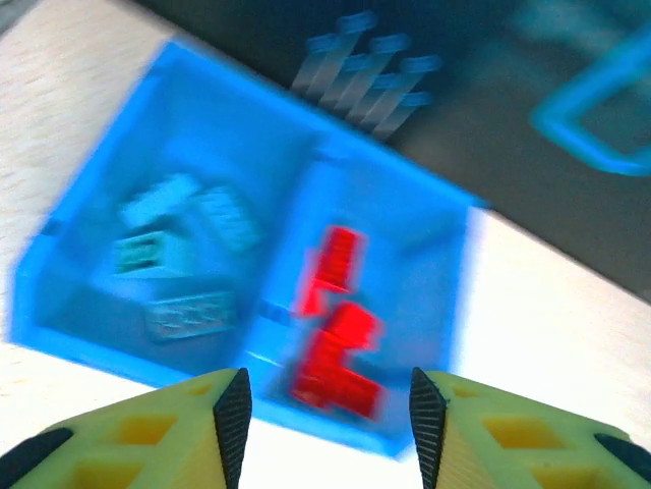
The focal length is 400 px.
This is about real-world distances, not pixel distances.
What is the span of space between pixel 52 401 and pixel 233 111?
0.269 m

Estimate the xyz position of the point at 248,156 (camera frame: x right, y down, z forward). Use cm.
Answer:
(-7.5, -8.6, 38.9)

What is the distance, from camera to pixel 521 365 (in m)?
0.484

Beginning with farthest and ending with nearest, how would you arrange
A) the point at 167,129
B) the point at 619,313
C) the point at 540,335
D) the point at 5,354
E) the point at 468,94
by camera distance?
the point at 619,313
the point at 540,335
the point at 468,94
the point at 167,129
the point at 5,354

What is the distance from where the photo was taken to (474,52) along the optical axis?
367 millimetres

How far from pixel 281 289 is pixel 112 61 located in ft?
1.023

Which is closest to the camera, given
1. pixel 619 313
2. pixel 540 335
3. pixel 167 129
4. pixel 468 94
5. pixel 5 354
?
pixel 5 354

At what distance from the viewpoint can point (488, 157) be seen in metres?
0.472

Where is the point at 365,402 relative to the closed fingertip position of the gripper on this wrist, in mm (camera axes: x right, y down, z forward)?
(36, 111, 268)

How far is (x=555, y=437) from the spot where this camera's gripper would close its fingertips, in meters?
0.047

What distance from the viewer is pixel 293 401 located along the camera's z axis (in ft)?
1.134

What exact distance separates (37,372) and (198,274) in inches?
5.51

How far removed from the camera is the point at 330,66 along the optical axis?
0.429 meters

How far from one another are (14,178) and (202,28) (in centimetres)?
24.6

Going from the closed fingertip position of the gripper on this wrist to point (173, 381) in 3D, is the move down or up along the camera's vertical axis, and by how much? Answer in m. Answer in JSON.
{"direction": "down", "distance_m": 0.065}

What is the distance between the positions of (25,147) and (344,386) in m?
0.353

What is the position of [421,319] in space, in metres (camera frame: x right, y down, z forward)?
(0.089, 0.070, 0.368)

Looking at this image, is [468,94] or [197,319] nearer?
[197,319]

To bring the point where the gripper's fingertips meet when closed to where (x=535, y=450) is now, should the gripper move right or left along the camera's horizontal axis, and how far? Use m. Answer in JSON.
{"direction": "right", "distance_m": 0.030}

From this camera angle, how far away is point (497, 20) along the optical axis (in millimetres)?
337

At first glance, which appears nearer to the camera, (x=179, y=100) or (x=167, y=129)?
(x=179, y=100)

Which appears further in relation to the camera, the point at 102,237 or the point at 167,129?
the point at 167,129

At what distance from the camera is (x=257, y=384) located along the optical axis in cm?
26.9

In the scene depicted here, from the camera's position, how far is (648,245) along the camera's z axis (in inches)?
20.21

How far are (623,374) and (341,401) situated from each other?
0.450 meters

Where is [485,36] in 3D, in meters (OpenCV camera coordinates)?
(0.144, -0.186, 0.351)

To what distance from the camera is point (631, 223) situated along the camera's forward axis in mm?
491
